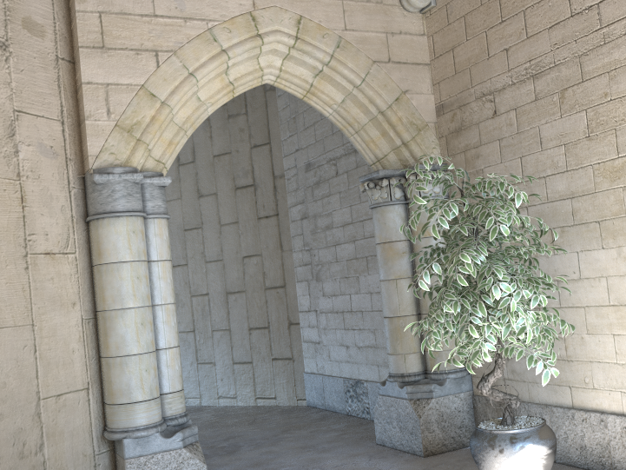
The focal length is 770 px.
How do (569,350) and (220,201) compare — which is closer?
(569,350)

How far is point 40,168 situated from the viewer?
3.81 m

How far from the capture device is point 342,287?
619 centimetres

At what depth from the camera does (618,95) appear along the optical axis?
3473 millimetres

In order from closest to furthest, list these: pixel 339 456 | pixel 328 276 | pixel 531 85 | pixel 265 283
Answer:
pixel 531 85, pixel 339 456, pixel 328 276, pixel 265 283

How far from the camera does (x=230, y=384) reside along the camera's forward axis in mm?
7553

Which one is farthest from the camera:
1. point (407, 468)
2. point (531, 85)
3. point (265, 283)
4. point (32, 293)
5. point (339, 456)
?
point (265, 283)

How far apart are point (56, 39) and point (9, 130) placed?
0.65 m

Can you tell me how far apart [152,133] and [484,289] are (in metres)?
1.91

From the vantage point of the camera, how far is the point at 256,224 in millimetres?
7332

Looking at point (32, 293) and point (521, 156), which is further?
point (521, 156)

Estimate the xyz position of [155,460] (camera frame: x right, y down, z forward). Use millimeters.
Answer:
(-773, 1114, 3846)

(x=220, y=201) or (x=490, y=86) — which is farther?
(x=220, y=201)

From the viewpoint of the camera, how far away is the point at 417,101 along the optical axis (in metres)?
4.78

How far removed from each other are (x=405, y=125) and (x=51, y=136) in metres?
2.05

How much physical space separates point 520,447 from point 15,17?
3112mm

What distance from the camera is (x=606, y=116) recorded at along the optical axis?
140 inches

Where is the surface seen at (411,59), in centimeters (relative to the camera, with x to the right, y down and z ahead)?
(62, -110, 480)

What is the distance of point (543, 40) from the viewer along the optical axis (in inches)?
153

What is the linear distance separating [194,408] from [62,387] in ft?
13.1

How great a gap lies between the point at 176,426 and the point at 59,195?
133 cm

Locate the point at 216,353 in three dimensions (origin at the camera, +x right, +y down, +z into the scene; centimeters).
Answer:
(-95, 117, 766)

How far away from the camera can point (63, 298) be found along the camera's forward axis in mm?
3843
